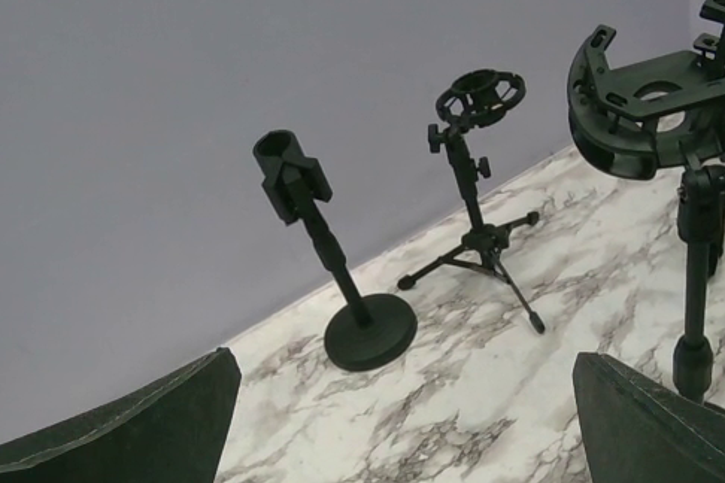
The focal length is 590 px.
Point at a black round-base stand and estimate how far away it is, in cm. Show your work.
Location: (358, 348)
Edges: (327, 354), (412, 311)
Size in pixels = √((412 − 327)² + (354 − 311)²) = 95 px
Real size ≈ 10.7 cm
Distance from the camera = focal length × real size / size in pixels = 590 × 10.7 / 95 = 66.5 cm
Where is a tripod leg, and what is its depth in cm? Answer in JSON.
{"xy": [504, 275], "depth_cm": 66.4}
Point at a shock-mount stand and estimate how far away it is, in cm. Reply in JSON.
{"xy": [484, 94], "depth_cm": 61.2}
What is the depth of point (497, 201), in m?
0.80
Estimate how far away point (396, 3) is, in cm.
64.1
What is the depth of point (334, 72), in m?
0.65
